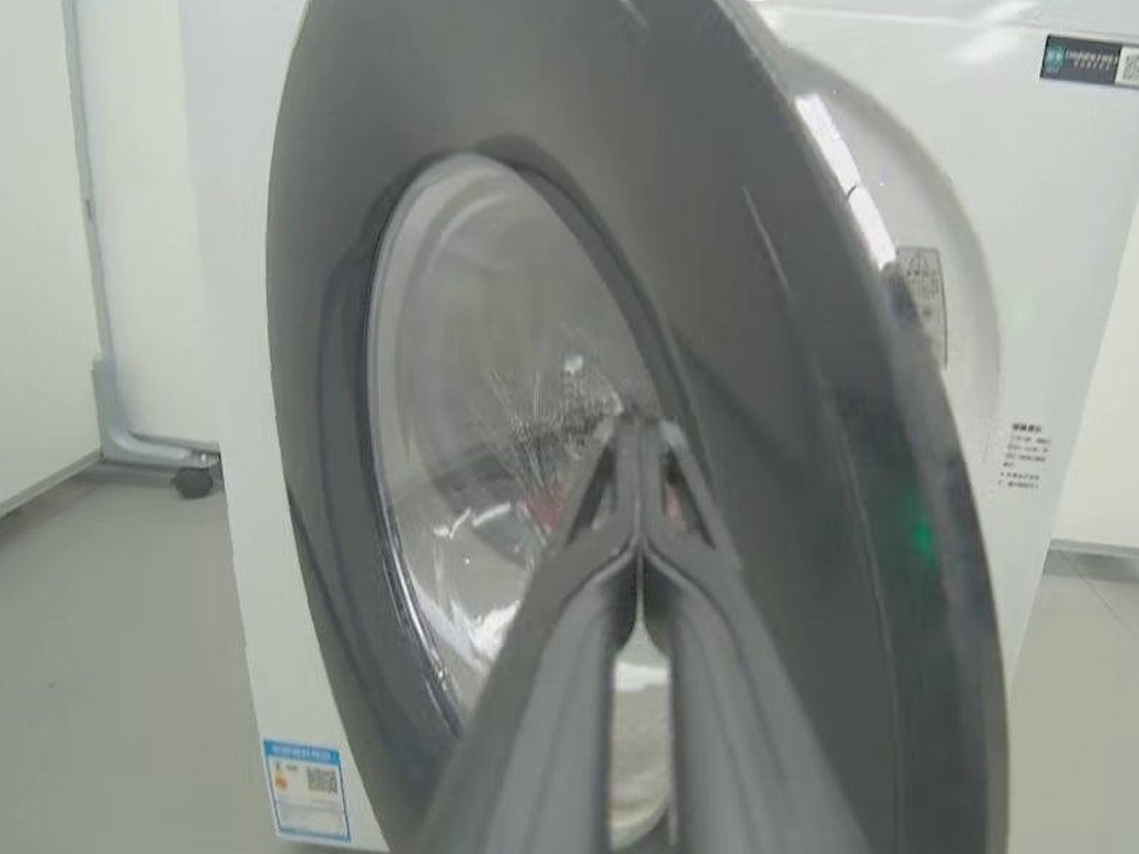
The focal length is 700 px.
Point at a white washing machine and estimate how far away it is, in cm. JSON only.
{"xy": [972, 59], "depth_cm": 39.2}
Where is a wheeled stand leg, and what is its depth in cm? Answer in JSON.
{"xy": [127, 448], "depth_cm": 114.2}
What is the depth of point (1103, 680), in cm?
91.9
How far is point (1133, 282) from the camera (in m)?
0.990
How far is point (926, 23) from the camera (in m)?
0.388
